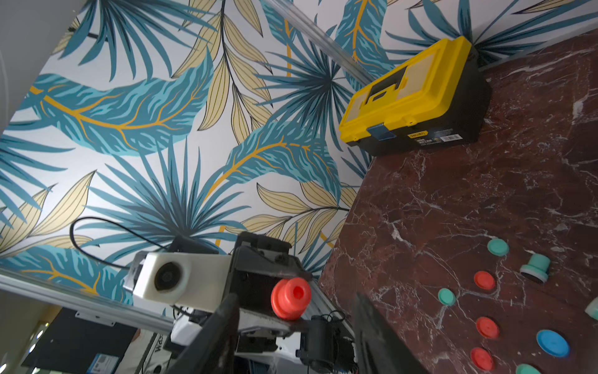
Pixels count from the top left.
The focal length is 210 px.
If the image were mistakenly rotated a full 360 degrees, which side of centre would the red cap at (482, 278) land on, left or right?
Right.
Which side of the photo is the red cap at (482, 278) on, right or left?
Right.
